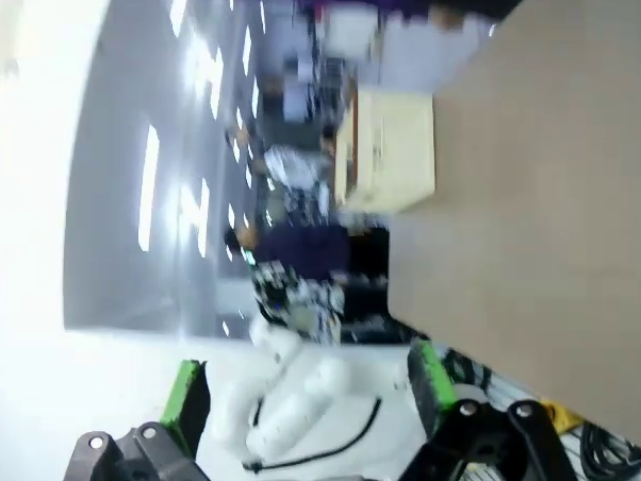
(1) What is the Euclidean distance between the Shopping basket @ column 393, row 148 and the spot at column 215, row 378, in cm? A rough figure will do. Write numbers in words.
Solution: one hundred fifty-eight centimetres
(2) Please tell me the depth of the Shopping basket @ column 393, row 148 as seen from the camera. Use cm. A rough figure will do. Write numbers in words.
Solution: eighty-nine centimetres
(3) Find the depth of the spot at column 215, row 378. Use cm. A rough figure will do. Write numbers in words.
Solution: one hundred ninety-one centimetres
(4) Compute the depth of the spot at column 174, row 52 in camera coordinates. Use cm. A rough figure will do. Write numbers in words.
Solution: three hundred forty-six centimetres
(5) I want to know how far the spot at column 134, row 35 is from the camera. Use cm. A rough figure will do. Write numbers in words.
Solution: two hundred sixty-one centimetres
